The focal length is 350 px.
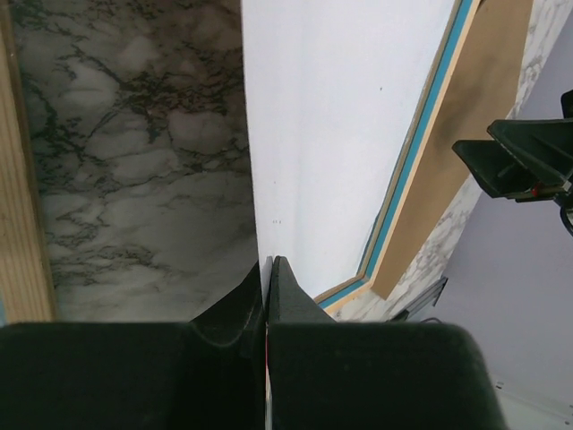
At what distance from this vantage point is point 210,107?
18.1cm

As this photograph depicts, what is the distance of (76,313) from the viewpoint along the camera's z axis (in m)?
0.179

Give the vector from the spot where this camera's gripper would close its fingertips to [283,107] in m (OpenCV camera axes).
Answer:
(0.004, -0.078, 0.037)

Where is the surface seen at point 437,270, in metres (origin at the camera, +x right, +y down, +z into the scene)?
(0.336, 0.117, 0.795)

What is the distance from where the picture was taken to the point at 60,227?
0.504 ft

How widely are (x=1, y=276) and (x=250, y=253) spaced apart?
0.154 meters

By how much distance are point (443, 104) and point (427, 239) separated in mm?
282

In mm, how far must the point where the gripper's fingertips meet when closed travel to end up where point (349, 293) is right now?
252

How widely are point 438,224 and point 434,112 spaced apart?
0.331 m

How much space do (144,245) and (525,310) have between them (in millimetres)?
859

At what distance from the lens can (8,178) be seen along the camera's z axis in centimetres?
11.5

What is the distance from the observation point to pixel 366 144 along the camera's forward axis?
279 millimetres

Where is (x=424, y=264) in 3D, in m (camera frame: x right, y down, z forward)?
(0.261, 0.087, 0.674)

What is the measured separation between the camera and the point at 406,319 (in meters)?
0.764

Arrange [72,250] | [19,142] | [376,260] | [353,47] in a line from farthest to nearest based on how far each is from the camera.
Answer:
[376,260] > [353,47] > [72,250] > [19,142]

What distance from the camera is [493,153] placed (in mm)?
391

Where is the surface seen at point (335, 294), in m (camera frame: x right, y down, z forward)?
(0.048, 0.079, 0.369)

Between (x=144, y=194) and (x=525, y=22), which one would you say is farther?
(x=525, y=22)

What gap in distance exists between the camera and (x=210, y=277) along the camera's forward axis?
24.2cm

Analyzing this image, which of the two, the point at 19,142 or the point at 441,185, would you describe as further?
the point at 441,185

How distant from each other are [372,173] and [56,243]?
242 mm

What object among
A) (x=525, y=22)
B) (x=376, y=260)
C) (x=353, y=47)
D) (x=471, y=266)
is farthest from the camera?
(x=471, y=266)

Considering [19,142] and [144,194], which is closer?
[19,142]

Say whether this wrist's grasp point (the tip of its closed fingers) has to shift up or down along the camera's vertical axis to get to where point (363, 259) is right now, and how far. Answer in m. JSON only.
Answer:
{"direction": "down", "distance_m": 0.026}

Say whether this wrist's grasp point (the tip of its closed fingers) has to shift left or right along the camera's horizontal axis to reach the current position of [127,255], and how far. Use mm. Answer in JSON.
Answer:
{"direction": "left", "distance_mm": 79}

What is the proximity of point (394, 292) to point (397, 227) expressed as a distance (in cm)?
19.3

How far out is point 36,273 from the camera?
0.136 meters
